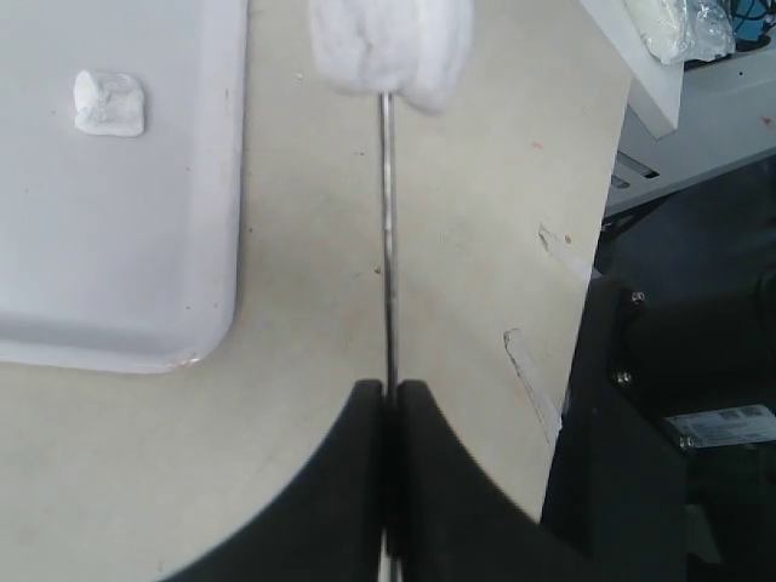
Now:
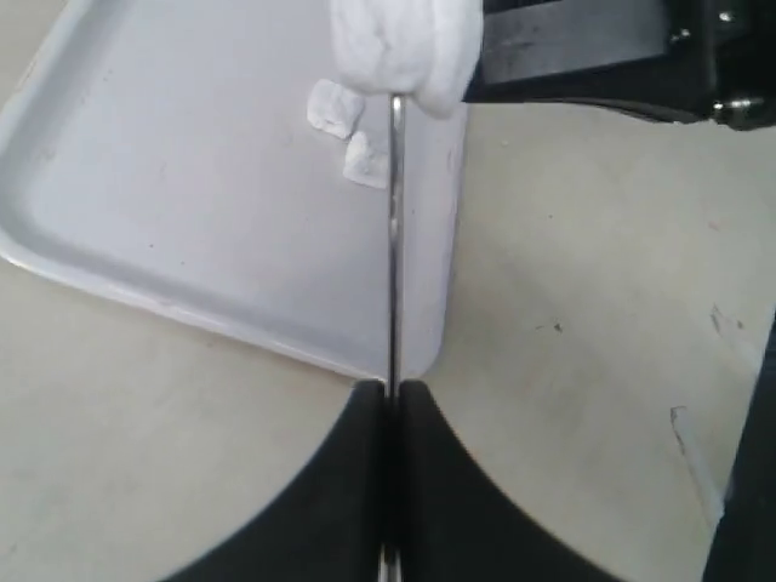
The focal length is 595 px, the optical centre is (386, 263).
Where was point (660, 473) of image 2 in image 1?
[496, 402]
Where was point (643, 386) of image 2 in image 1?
[473, 317]
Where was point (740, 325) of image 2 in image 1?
[568, 240]
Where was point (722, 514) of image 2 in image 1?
[560, 427]
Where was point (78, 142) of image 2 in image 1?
out of view
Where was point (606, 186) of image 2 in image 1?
[422, 113]
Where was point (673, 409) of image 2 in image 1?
[506, 333]
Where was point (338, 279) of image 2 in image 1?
[87, 260]
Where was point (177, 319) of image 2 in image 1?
out of view
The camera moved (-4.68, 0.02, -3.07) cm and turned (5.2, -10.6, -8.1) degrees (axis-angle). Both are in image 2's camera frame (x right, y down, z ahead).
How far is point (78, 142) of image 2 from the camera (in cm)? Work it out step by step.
Match in image 1: out of view, so can't triangulate
Estimated depth ≈ 22.9 cm
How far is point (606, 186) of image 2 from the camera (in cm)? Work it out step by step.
Match in image 1: (422, 113)
Lens distortion: small
Corrected for the turn = (422, 113) rotated by (-5.2, 10.6, 8.1) degrees = (551, 180)
Parallax in x = 551 - 606 = -55 px
Pixels from centre = 551 - 386 = 165 px
Depth = (focal length × move right - pixels from centre × move ahead) / parallax = (595 × (-4.68) - 165 × (-3.07)) / (-55) = (-2784.6 - (-506.55)) / (-55) = -2278.05 / (-55) = 41.4 cm
